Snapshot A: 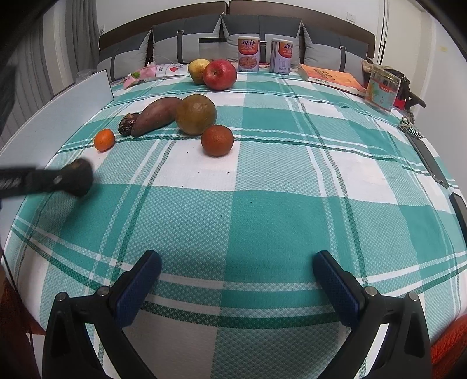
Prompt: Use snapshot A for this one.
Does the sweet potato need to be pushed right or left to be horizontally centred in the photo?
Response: right

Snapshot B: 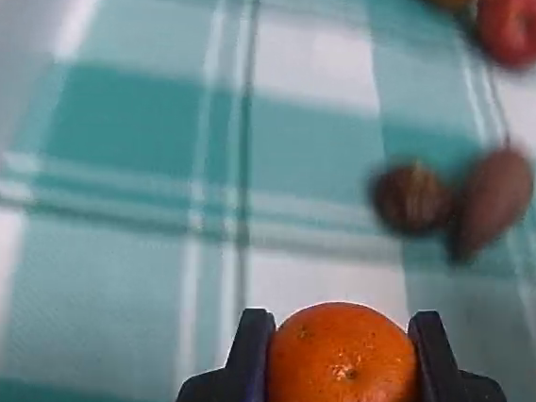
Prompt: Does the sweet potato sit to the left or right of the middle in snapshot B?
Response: right

